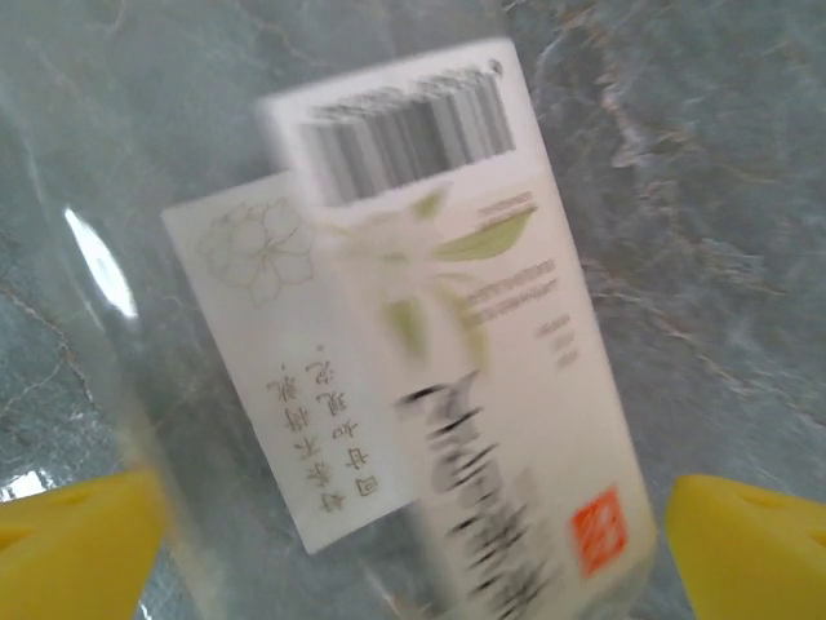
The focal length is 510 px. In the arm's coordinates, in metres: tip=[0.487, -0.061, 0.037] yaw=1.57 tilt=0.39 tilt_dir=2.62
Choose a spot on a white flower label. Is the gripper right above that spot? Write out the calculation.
White flower label: pixel (241, 239)
Spot straight below the gripper: (393, 450)
Error right in the image ≈ -0.031 m
Error up in the image ≈ 0.049 m
Image right, in the arm's axes = (cos(yaw), sin(yaw)) = (cos(1.57), sin(1.57)) = (0.001, 1.000)
Image up, in the arm's axes = (-sin(yaw), cos(yaw)) = (-1.000, 0.001)
Move = error right * image right + error up * image up = -0.031 * (0.001, 1.000) + 0.049 * (-1.000, 0.001) = (-0.049, -0.031) m
Target = tip + move = (0.487, -0.061) + (-0.049, -0.031) = (0.438, -0.092) m
Distance to move = sqrt((-0.049)^2 + (-0.031)^2) = 0.058 m
Lined up (within 0.02 m)? 0.058 >= 0.02, so no
